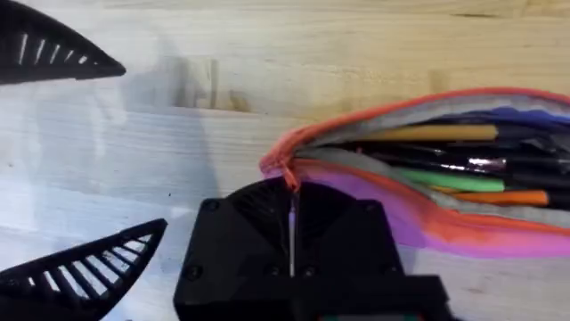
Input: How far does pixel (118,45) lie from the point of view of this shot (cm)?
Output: Approximately 31.7 centimeters.
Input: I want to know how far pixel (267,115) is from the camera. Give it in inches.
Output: Roughly 11.2 inches.
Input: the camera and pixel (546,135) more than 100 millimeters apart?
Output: Yes.
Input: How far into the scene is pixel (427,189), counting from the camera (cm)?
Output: Around 21.3 centimeters.
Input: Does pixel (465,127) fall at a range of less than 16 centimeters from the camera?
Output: No.
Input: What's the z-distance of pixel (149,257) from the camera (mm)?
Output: About 184 millimeters.
